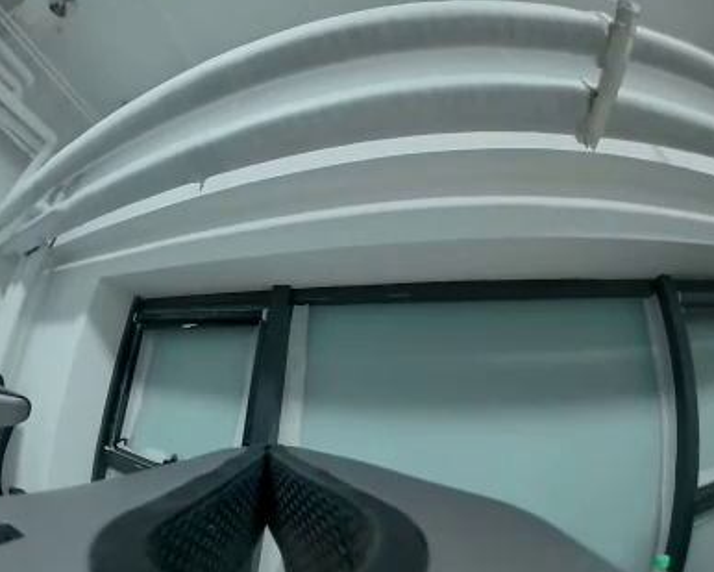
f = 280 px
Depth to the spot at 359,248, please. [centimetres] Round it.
89 cm or so.
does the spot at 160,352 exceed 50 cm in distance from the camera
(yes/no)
Yes
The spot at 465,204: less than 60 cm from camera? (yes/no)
No
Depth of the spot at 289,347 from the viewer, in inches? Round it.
43 in from the camera.
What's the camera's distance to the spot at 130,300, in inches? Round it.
Roughly 47 in.
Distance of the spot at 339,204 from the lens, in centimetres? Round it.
The camera is 97 cm from the spot at 339,204.
